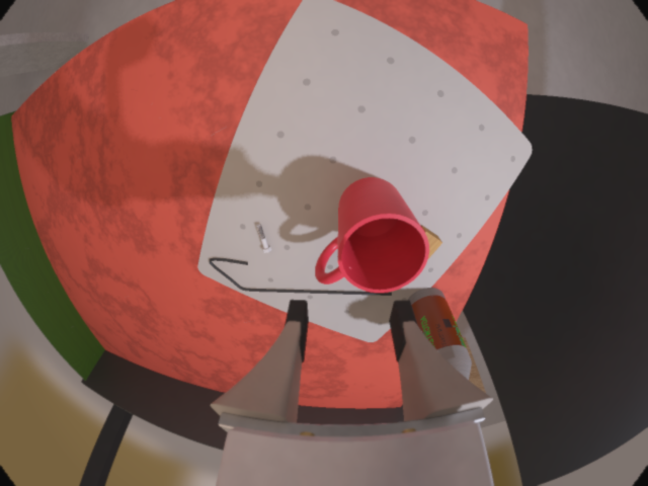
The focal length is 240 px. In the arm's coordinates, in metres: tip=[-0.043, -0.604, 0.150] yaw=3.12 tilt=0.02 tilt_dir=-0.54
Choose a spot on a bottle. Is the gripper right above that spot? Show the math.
Bottle: at (440, 327)
Spot straight below the gripper: (345, 212)
Error right in the image ≈ 0.111 m
Error up in the image ≈ -0.105 m
Image right, in the arm's axes = (cos(yaw), sin(yaw)) = (cos(3.12), sin(3.12)) = (-1.000, 0.022)
Image up, in the arm's axes = (-sin(yaw), cos(yaw)) = (-0.022, -1.000)
Move = error right × image right + error up × image up = 0.111 × (-1.000, 0.022) + (-0.105) × (-0.022, -1.000) = (-0.109, 0.107) m
Target = tip + move = (-0.043, -0.604) + (-0.109, 0.107) = (-0.152, -0.497) m
Distance to move = √((-0.109)² + 0.107²) = 0.153 m
Lined up (within 0.02 m)? 0.153 ≥ 0.02, so no
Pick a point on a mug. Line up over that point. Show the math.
Mug: at (377, 242)
Spot straight below the gripper: (345, 212)
Error right in the image ≈ 0.033 m
Error up in the image ≈ -0.026 m
Image right, in the arm's axes = (cos(yaw), sin(yaw)) = (cos(3.12), sin(3.12)) = (-1.000, 0.022)
Image up, in the arm's axes = (-sin(yaw), cos(yaw)) = (-0.022, -1.000)
Move = error right × image right + error up × image up = 0.033 × (-1.000, 0.022) + (-0.026) × (-0.022, -1.000) = (-0.032, 0.027) m
Target = tip + move = (-0.043, -0.604) + (-0.032, 0.027) = (-0.075, -0.577) m
Distance to move = √((-0.032)² + 0.027²) = 0.042 m
Lined up to begin with (within 0.02 m)? 0.042 ≥ 0.02, so no
